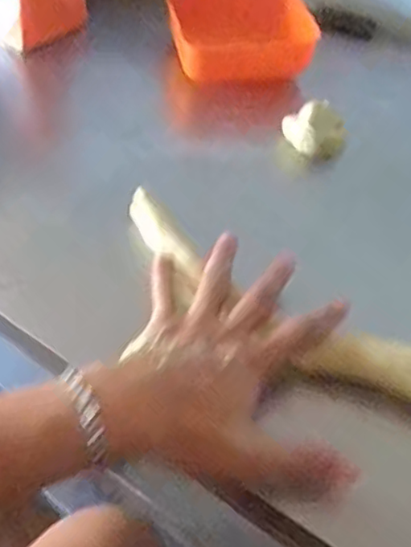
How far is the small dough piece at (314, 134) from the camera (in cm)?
61.0
